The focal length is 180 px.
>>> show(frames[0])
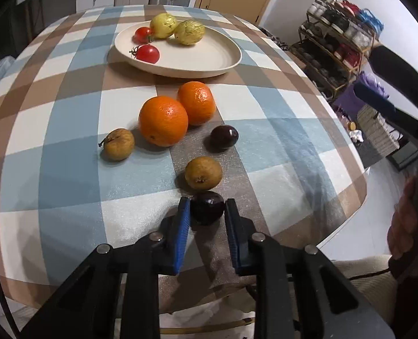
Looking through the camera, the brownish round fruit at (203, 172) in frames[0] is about 5.8 in away.
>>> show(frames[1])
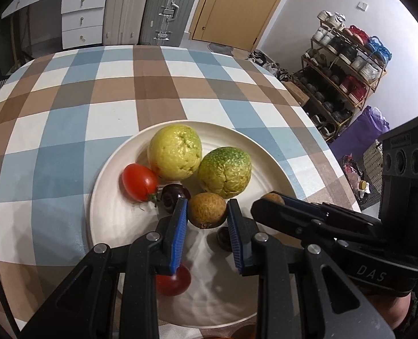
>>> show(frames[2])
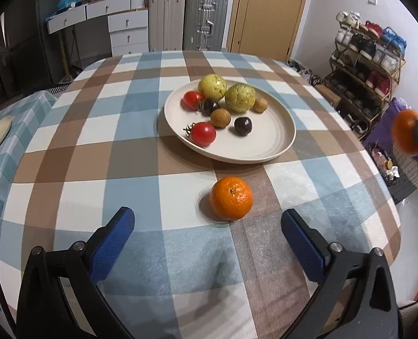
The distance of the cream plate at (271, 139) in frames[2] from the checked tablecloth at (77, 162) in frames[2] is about 12.9 in.
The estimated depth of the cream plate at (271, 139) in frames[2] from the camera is 11.4 in.
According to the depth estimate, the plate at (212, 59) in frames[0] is 10.9 in from the camera.
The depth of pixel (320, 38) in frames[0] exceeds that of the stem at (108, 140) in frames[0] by 38.9 in.
